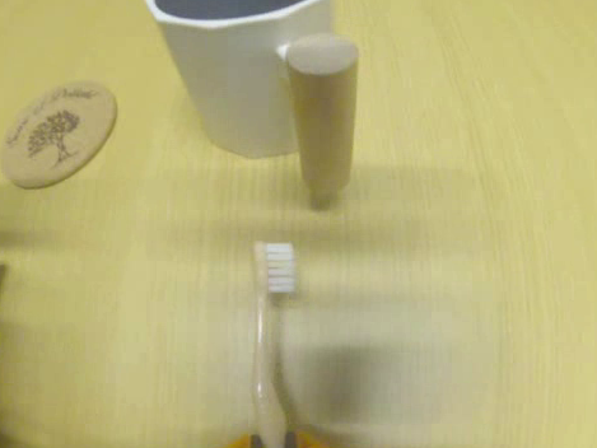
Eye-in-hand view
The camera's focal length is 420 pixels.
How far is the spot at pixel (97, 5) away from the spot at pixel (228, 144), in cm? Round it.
27 centimeters
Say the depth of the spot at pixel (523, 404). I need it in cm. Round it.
16 centimeters
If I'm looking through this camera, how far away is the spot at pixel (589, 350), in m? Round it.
0.17 meters
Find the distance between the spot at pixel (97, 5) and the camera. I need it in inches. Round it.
13 inches
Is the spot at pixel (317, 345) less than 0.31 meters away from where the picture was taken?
yes
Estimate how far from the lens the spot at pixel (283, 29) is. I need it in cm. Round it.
14 centimeters
